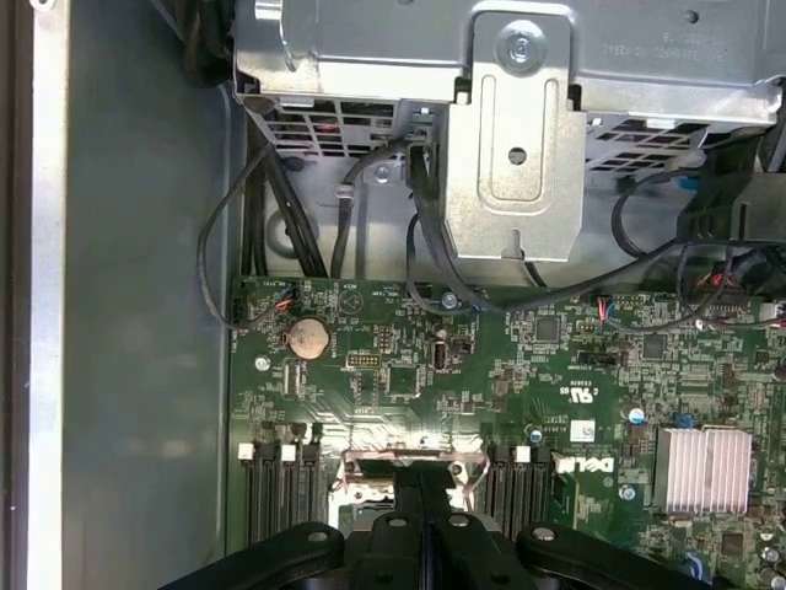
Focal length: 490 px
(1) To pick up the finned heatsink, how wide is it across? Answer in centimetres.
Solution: 4.8
